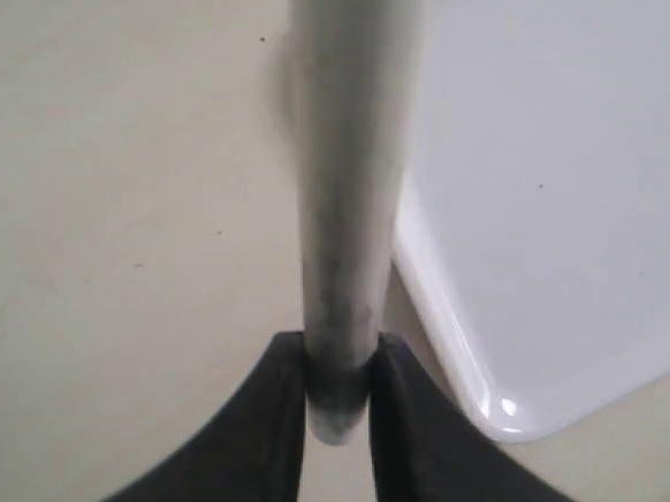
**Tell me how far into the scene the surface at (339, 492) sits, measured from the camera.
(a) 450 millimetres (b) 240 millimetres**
b

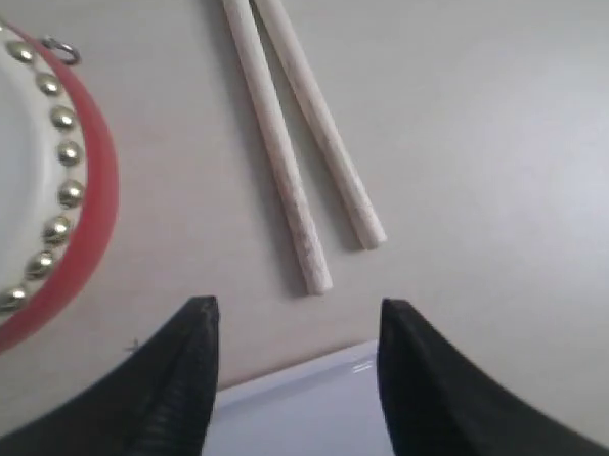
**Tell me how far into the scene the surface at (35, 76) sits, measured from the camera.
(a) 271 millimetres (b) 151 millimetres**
b

